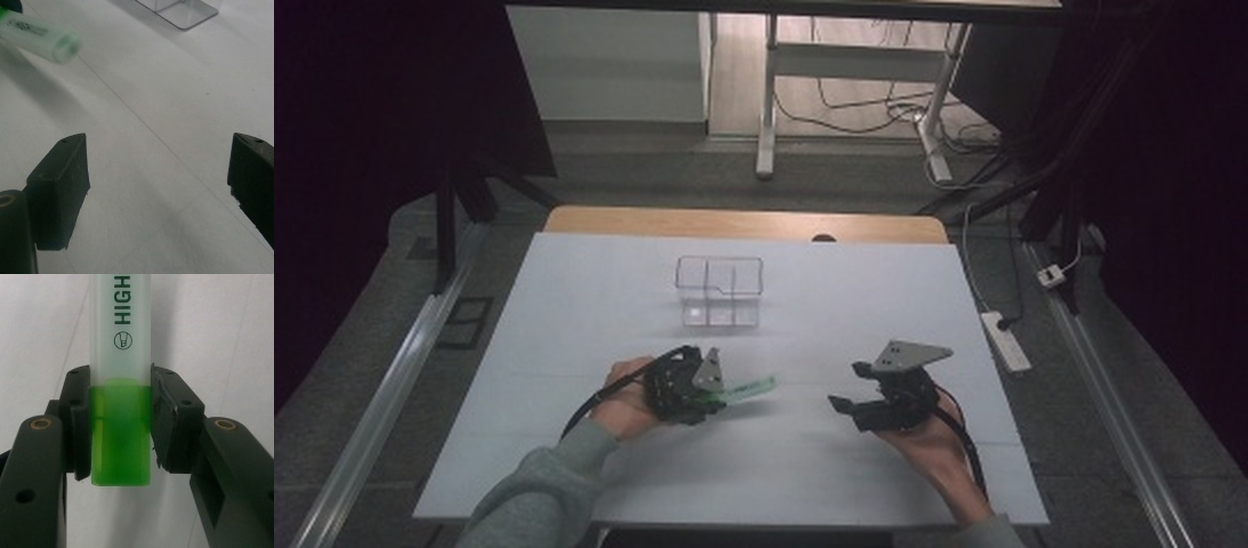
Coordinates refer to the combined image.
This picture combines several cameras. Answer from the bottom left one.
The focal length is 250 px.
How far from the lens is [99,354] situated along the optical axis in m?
0.088

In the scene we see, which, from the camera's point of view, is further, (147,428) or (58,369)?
(58,369)

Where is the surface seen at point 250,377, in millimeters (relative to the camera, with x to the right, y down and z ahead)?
(59, -18, 138)

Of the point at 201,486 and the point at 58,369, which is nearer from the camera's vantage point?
the point at 201,486

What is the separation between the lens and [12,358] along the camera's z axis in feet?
0.493

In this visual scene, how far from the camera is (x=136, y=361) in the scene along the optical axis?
0.090 m

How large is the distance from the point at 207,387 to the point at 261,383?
2.6 cm

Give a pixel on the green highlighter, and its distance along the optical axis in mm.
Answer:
[121, 388], 90 mm

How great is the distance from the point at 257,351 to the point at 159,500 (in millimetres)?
94

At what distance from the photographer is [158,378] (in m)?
0.096

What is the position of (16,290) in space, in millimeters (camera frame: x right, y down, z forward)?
(-81, -82, 157)

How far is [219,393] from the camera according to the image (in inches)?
5.45

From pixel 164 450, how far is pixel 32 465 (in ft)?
0.151

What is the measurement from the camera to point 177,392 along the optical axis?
0.089 meters

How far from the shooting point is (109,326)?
0.088 metres

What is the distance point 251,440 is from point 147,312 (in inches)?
2.18

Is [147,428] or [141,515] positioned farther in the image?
[141,515]

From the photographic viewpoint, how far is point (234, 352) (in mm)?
141
